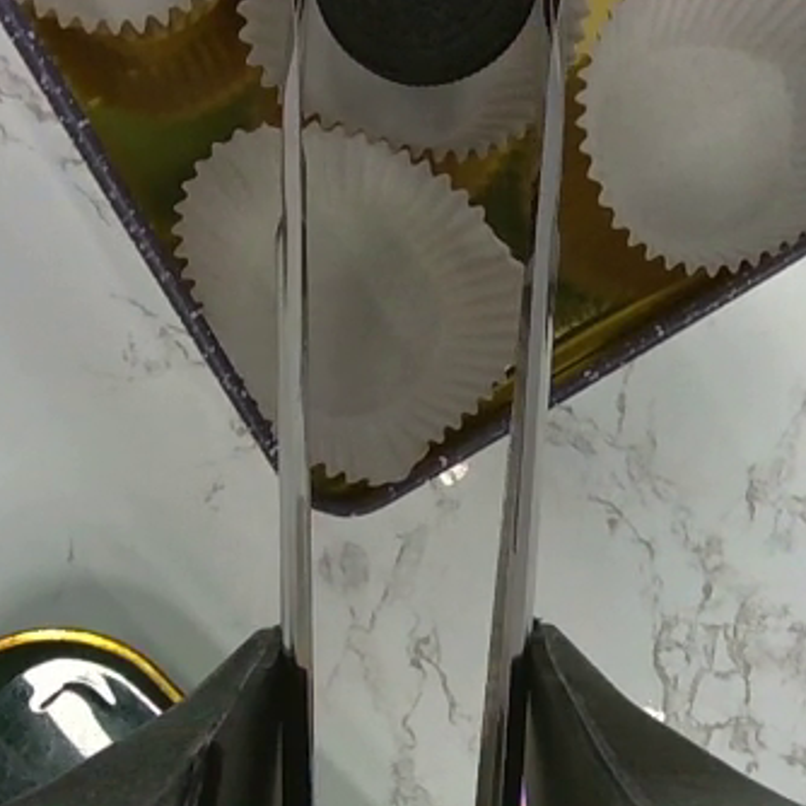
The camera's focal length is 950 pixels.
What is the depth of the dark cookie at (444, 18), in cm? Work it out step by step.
Physical size ≈ 4.0 cm
Endpoints: (324, 18), (527, 18)
Size in pixels = 527 − 324 = 203 px
Depth = focal length × physical size ÷ size in pixels = 950 × 4.0 ÷ 203 = 18.7 cm
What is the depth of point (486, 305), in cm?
21.0
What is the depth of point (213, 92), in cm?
20.6
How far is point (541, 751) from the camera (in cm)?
12.3
